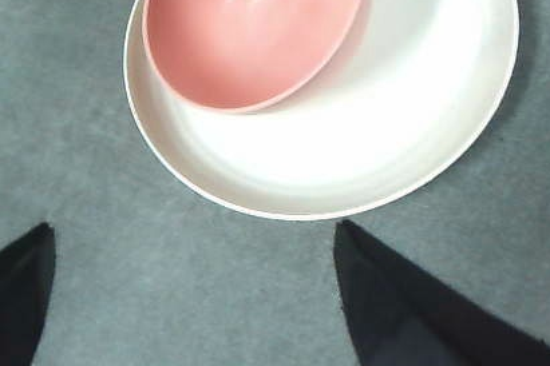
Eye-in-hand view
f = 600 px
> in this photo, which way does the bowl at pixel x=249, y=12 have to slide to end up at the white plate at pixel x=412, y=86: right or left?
right
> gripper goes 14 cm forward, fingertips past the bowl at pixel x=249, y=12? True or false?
false
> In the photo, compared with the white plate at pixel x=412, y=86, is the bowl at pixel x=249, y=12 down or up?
up
